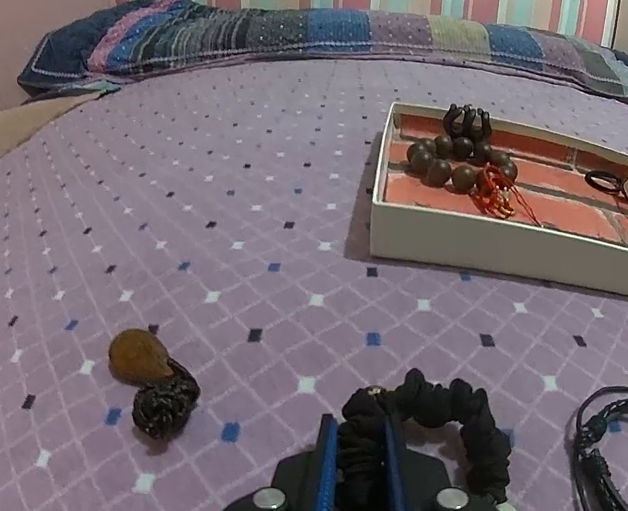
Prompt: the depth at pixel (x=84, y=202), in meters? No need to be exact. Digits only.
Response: 0.32

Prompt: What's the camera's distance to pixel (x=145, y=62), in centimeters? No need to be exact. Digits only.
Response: 98

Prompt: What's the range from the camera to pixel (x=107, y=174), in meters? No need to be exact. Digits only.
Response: 0.38

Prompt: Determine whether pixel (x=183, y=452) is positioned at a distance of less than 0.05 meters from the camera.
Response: no

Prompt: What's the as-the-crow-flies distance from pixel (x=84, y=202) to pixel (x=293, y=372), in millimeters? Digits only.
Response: 282

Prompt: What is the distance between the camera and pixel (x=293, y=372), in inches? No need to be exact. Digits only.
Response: 6

